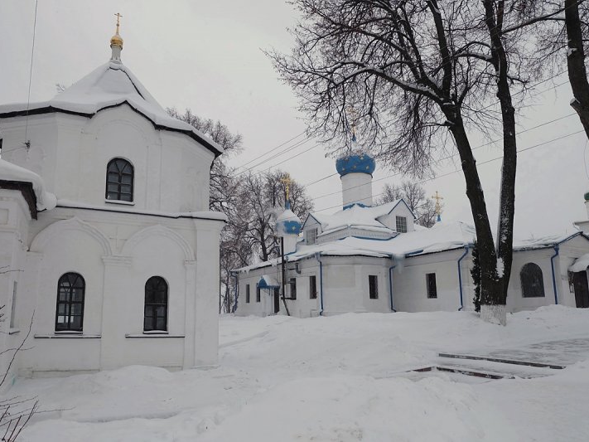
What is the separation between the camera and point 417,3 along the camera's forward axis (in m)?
13.4

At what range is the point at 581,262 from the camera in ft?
65.6

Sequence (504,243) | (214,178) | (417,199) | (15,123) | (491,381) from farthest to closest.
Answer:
(417,199), (214,178), (504,243), (15,123), (491,381)

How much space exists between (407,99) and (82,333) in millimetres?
11087

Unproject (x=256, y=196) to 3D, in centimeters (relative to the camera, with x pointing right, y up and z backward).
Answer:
(-270, 170, -3366)

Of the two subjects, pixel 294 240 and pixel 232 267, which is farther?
pixel 232 267

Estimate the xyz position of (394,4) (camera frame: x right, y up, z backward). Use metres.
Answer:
(2.77, 5.98, -13.22)

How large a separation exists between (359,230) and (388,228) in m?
1.99

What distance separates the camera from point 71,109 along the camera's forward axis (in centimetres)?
1053

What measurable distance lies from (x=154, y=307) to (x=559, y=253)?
1665cm

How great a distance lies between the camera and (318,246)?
84.9ft

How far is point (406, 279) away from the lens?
945 inches

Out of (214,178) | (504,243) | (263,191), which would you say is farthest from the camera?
(263,191)

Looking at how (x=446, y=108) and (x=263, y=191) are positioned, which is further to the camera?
(x=263, y=191)

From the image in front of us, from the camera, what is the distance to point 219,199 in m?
25.9

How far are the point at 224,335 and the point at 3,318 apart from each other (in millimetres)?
9706

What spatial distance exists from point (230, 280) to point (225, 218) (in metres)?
41.5

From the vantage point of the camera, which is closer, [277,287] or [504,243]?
[504,243]

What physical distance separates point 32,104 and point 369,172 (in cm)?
2139

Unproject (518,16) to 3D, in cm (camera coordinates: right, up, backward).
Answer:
(551, 503, -1176)

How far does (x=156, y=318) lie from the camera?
35.5 feet

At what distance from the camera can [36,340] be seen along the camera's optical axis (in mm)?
9606

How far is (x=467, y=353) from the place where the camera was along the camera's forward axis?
10.5 meters
